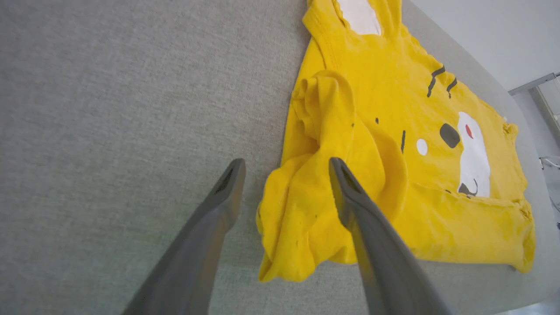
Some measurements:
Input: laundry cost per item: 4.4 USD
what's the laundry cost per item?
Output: 4.4 USD
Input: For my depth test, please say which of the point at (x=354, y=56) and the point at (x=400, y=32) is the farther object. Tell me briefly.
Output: The point at (x=400, y=32).
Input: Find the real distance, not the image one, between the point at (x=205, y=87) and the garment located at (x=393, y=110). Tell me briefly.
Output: approx 0.174 m
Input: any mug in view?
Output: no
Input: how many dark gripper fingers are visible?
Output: two
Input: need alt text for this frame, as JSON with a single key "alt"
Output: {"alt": "Two dark gripper fingers over a crumpled yellow cloth item with a cartoon face print, on a grey surface"}
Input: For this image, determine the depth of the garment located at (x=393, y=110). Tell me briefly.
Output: Estimated at 0.207 m.
